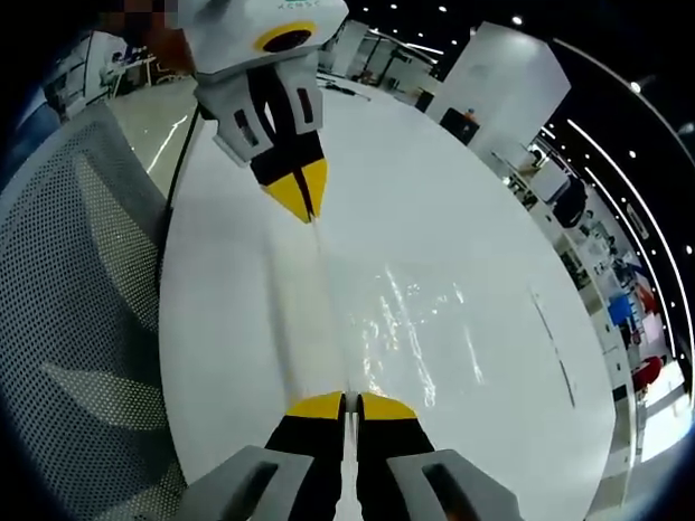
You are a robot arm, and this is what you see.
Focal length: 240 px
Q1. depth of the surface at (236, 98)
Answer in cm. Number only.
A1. 10.2

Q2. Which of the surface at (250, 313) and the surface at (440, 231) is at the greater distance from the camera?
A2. surface at (440, 231)

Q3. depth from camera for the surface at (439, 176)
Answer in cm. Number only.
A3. 53.1

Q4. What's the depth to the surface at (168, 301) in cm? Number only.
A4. 15.1

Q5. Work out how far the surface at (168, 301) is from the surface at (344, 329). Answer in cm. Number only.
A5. 15.4

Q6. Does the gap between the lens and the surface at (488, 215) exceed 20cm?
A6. Yes.

